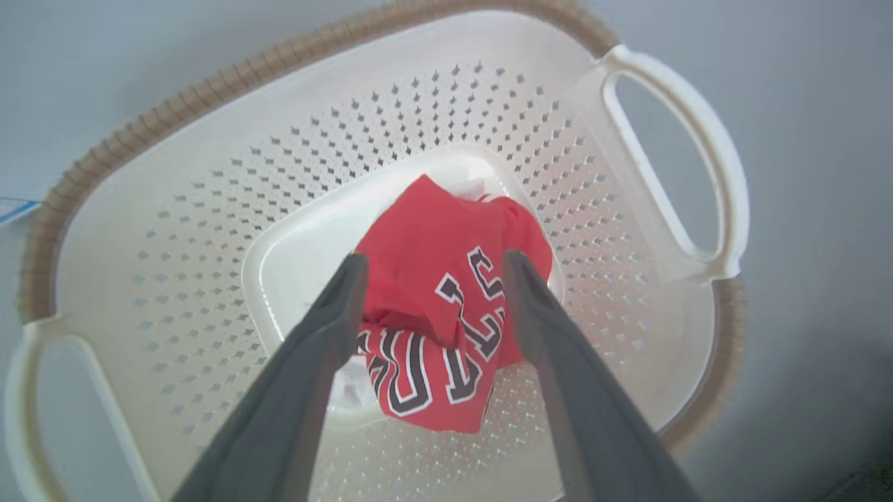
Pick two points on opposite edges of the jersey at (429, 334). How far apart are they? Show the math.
Actual size ≈ 13.9 cm
Edge pixels: (402, 419), (472, 200)
Apparent size = √((472 - 402)² + (419 - 200)²) = 230 px
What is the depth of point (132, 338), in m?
0.19
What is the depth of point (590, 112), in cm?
18.9
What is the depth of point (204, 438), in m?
0.20
